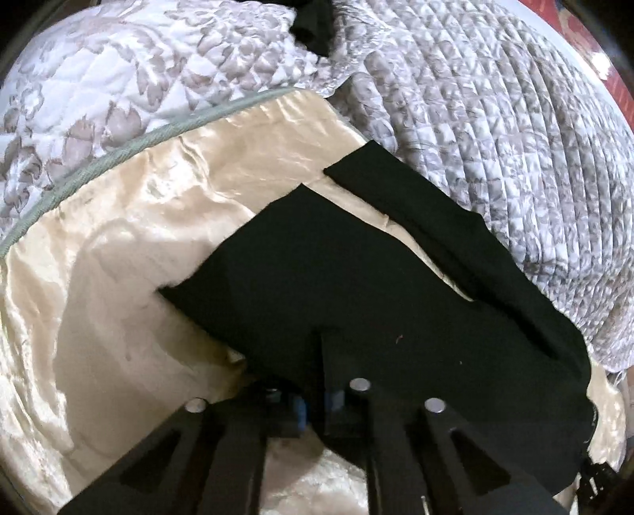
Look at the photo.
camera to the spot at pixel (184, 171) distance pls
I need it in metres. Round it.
approximately 0.13 metres
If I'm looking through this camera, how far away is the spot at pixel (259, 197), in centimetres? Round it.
approximately 15 centimetres
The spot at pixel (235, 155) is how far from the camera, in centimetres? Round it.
approximately 15 centimetres
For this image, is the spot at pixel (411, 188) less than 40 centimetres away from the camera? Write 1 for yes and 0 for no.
1
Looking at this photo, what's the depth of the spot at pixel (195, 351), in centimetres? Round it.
approximately 9 centimetres
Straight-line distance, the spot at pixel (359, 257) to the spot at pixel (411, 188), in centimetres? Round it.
approximately 13 centimetres
